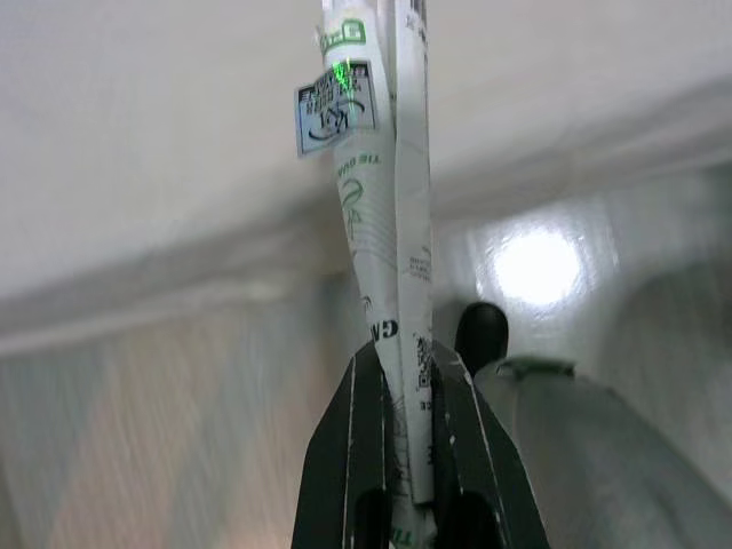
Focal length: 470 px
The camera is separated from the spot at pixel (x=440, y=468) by 0.078 m.
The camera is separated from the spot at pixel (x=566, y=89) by 0.217 m.
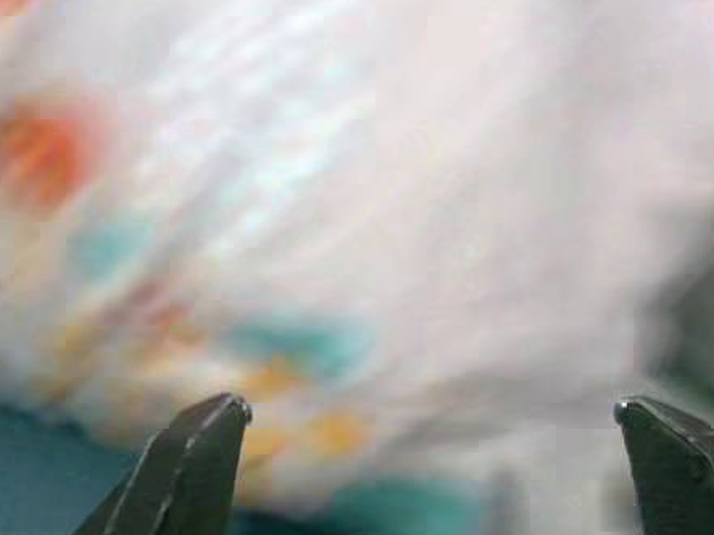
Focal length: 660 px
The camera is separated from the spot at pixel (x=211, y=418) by 0.097 m.
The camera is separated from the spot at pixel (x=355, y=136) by 0.171 m.
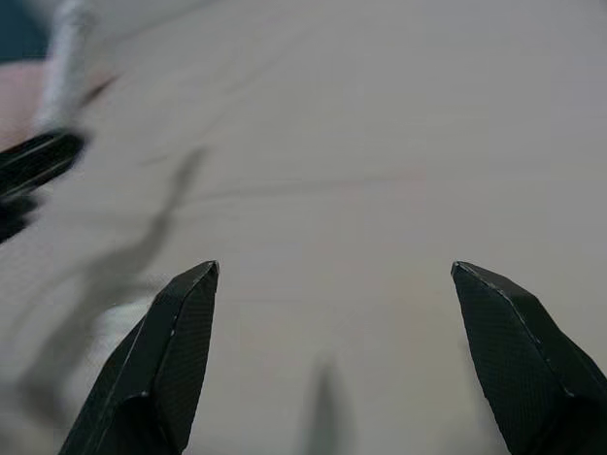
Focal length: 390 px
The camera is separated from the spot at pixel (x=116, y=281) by 0.374 m.
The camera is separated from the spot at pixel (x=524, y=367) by 0.074 m.
